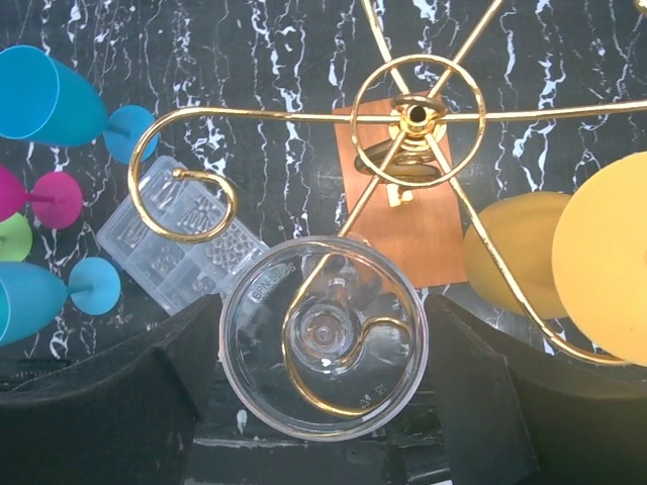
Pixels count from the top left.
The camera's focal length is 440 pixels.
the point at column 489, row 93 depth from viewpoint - 484 mm
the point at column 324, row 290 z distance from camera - 153 mm
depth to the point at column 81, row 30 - 566 mm
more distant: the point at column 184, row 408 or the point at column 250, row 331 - the point at column 250, row 331
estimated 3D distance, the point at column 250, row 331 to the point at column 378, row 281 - 48 mm
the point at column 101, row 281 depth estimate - 565 mm
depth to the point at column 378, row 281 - 155 mm
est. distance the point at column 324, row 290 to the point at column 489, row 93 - 421 mm
